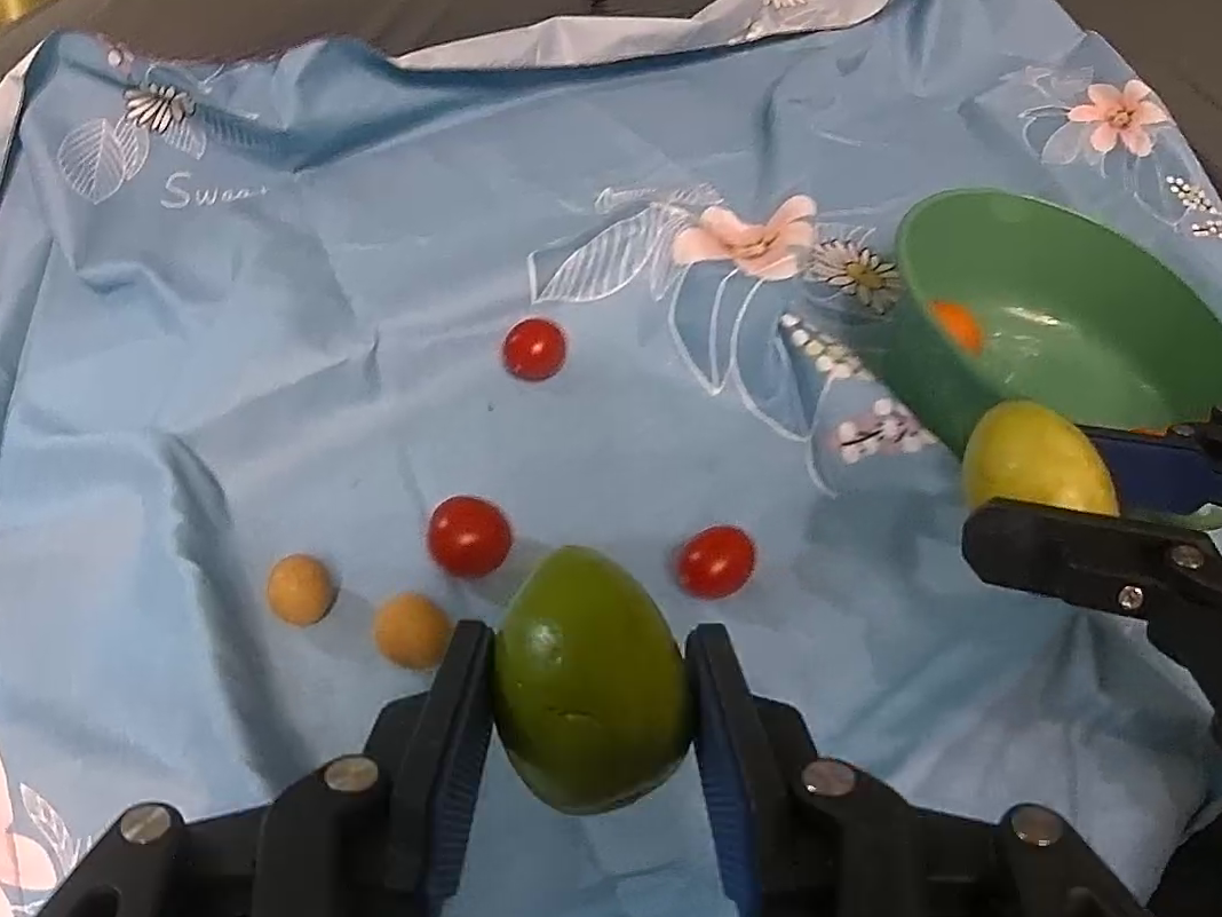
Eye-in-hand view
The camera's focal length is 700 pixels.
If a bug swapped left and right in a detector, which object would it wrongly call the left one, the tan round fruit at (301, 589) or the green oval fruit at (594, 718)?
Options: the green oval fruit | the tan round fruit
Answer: the green oval fruit
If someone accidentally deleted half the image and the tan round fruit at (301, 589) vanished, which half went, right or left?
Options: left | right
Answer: left
